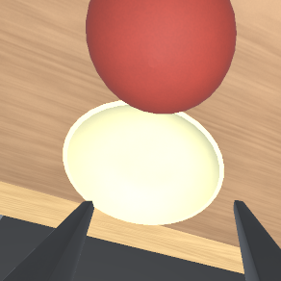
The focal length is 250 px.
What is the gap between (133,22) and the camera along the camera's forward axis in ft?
0.294

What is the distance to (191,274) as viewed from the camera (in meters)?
0.560

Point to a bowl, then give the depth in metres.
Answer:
(142,164), 0.200 metres

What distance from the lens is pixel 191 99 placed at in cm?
10.6

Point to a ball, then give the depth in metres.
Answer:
(161,30), 0.088 metres

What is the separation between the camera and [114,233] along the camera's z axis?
26.3 centimetres

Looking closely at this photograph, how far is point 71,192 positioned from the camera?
0.782ft

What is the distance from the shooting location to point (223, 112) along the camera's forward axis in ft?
0.550
